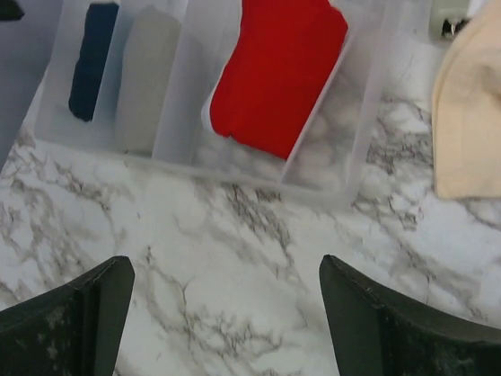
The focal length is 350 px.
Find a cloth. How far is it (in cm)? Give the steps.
Location: (259, 103)
Opposite edges: (233, 53), (323, 86)
Apparent span = sqrt((323 - 233)**2 + (86 - 53)**2) = 96 px
True span ~ 6.9 cm
Depth = focal length * true span / apparent span = 350 * 6.9 / 96 = 25.2 cm
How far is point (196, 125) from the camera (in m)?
0.31
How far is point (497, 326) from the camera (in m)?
0.21
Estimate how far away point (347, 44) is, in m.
0.26
